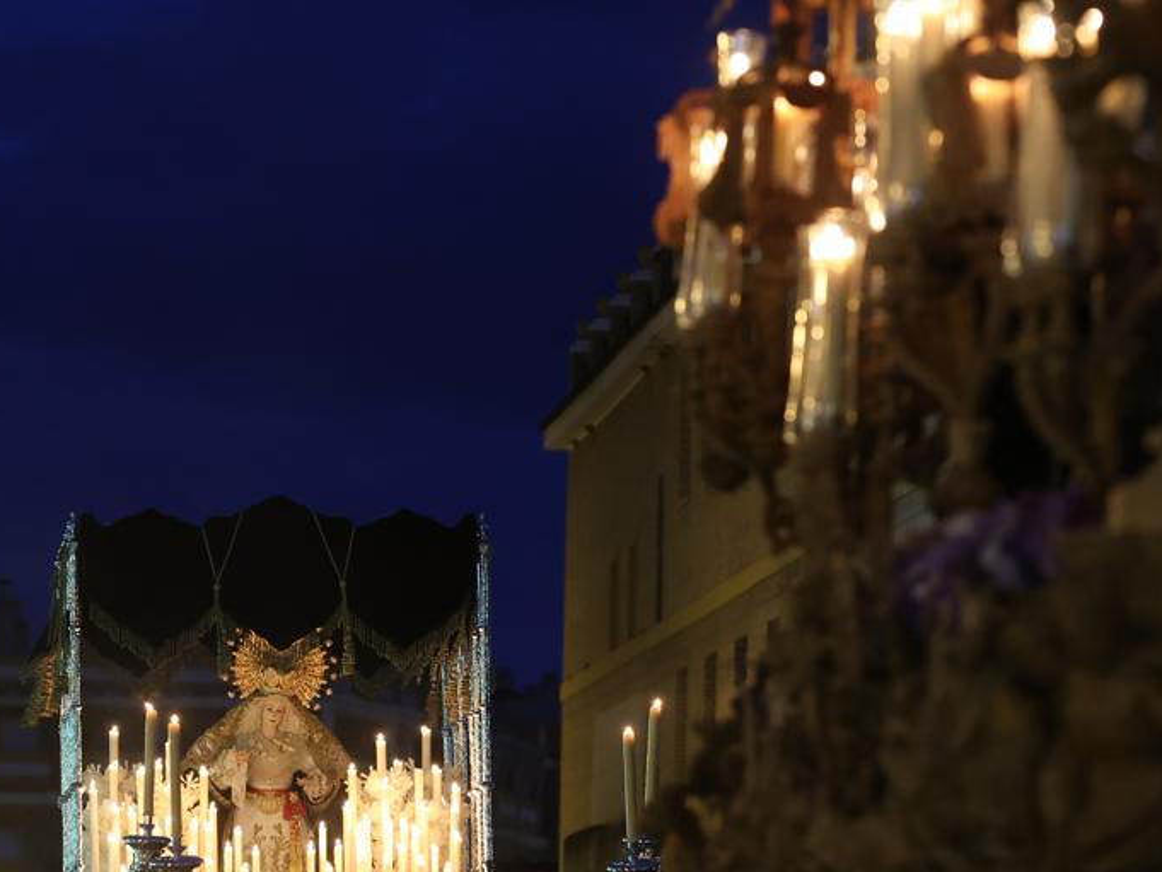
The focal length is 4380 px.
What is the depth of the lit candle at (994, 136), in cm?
975.8
